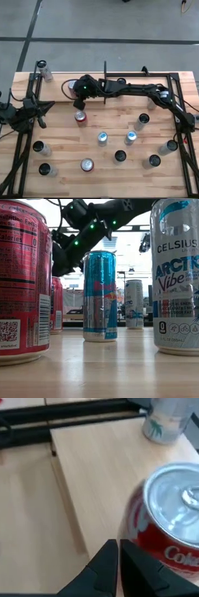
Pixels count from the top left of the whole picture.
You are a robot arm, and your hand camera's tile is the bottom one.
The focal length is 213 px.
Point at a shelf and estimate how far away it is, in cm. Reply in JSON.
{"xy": [90, 470], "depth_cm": 27.5}
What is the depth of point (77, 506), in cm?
24.6
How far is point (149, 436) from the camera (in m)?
0.30
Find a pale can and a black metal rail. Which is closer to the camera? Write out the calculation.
Pale can: pixel (167, 421), depth ≈ 27.2 cm
Black metal rail: pixel (30, 435), depth ≈ 33.4 cm
Depths: 27.2 < 33.4
Closer: pale can
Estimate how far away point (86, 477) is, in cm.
26.7
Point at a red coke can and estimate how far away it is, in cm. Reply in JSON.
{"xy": [191, 525], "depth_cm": 9.9}
